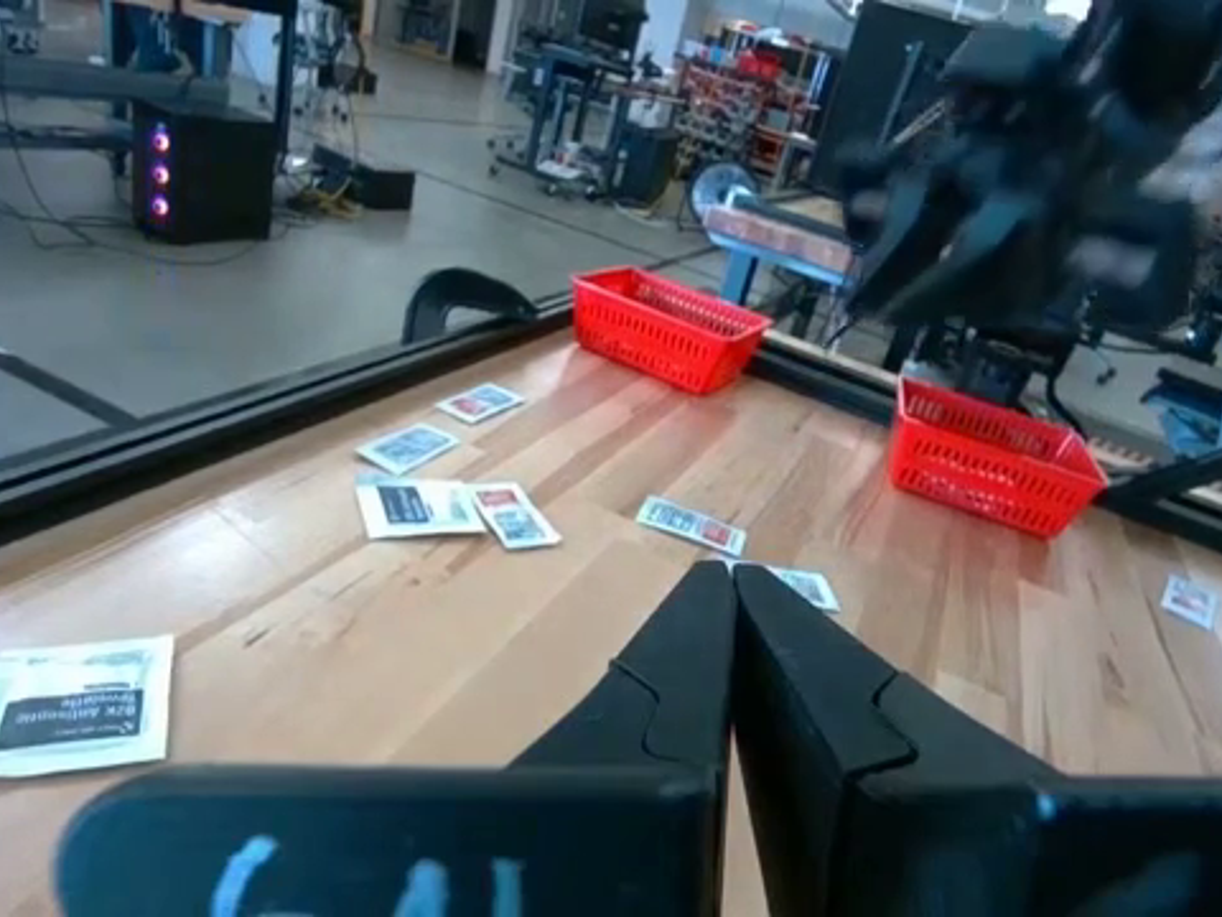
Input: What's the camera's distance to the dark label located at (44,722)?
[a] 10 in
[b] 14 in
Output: [a] 10 in
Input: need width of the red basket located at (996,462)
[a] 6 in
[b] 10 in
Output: [a] 6 in
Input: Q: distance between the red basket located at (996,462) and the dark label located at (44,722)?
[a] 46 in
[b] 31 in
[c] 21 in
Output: [c] 21 in
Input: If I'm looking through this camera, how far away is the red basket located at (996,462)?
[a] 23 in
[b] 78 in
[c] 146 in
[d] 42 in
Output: [a] 23 in
